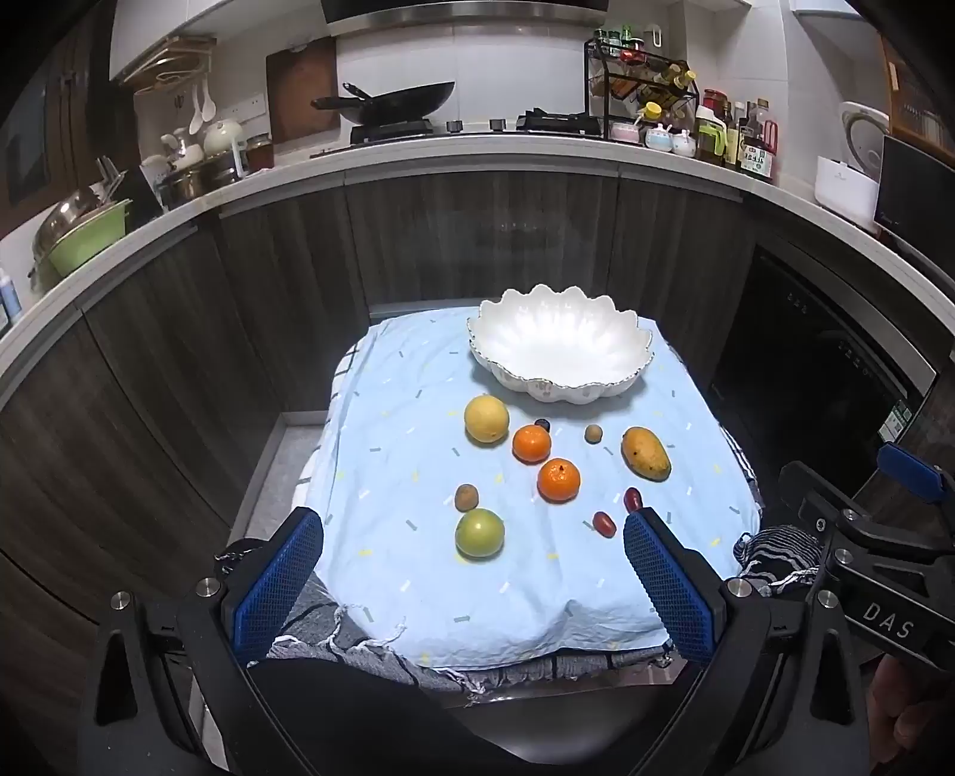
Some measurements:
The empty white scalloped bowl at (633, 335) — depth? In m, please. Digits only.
0.544

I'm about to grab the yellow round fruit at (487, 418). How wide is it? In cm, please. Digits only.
5.4

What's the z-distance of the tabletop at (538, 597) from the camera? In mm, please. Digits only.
305

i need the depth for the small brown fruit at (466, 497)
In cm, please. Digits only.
37.9

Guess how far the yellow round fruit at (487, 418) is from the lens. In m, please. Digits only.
0.434

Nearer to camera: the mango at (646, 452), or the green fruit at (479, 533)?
green fruit

